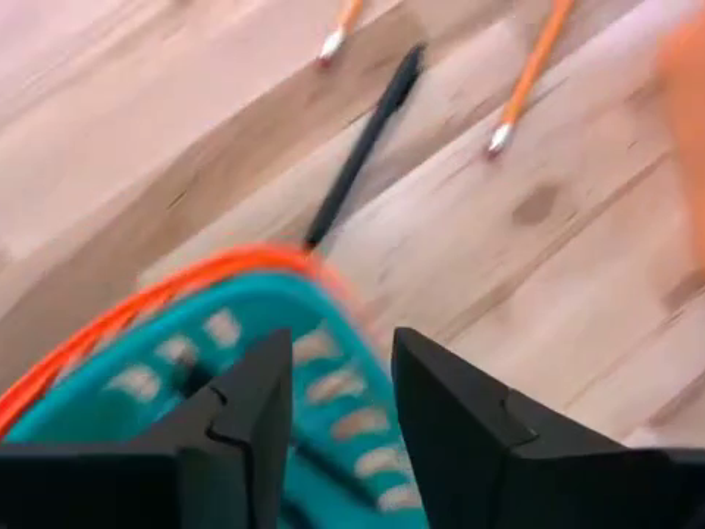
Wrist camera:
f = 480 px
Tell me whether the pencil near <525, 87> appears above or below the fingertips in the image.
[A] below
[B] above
B
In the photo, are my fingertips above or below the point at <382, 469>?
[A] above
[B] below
A
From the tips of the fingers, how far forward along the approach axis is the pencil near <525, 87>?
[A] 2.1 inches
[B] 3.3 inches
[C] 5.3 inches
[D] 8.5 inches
D
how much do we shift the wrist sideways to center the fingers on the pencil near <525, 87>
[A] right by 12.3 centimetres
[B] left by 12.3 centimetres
A
